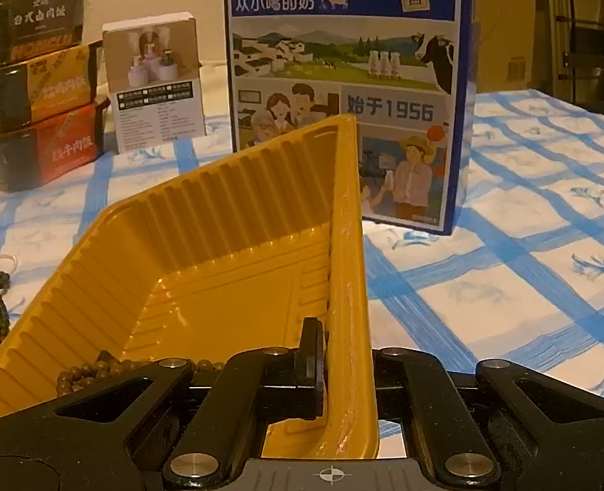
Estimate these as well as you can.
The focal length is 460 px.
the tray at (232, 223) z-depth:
0.32 meters.
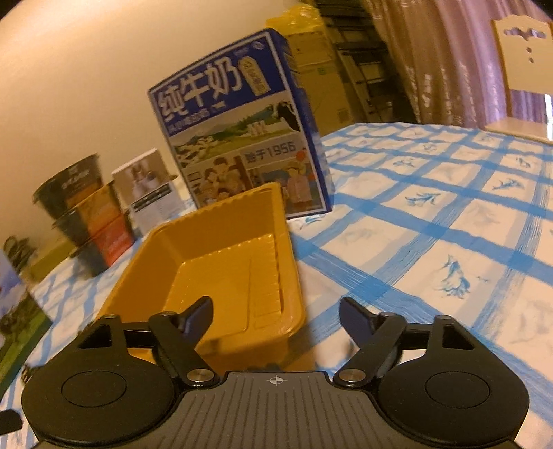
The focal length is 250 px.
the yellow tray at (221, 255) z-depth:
0.36 meters.
